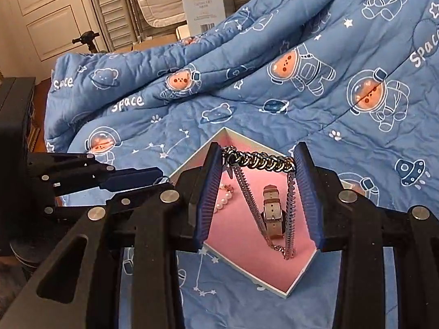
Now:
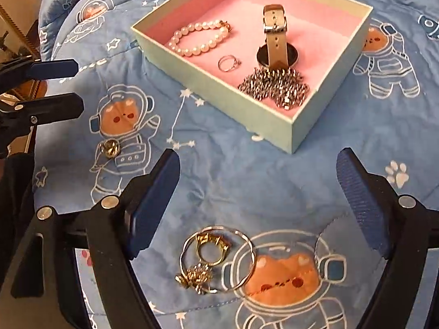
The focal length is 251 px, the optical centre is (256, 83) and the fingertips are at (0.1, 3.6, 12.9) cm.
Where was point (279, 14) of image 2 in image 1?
[276, 206]
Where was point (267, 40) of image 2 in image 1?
[266, 221]
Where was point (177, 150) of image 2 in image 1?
[203, 297]
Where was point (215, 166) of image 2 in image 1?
[233, 308]
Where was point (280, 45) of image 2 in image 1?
[277, 227]
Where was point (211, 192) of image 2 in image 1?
[232, 324]
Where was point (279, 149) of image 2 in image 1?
[277, 296]
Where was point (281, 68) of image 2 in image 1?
[277, 237]
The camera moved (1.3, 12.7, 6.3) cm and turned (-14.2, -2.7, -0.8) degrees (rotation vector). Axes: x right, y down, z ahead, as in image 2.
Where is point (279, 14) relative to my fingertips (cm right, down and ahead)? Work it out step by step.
Same point in image 1: (276, 206)
Lens distortion: too large to triangulate
Depth ≈ 20.5 cm
Right of the camera ≈ 1.9 cm
Down from the camera ≈ -5.9 cm
Offset = (right, down, depth) - fingertips = (1.9, -5.9, 20.5) - (0.1, 3.6, 12.9) = (1.8, -9.5, 7.6) cm
Between the fingers? no
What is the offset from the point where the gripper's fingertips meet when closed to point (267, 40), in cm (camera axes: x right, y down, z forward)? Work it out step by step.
Same point in image 1: (266, 221)
Lens distortion: too large to triangulate
Depth ≈ 20.6 cm
Right of the camera = (x - centre x) × depth / focal length = (267 - 256) × 20.6 / 251 = 0.9 cm
Down from the camera = (y - centre y) × depth / focal length = (40 - 83) × 20.6 / 251 = -3.5 cm
Offset = (right, down, depth) - fingertips = (0.9, -3.5, 20.6) - (0.1, 3.6, 12.9) = (0.8, -7.1, 7.7) cm
Between the fingers? no
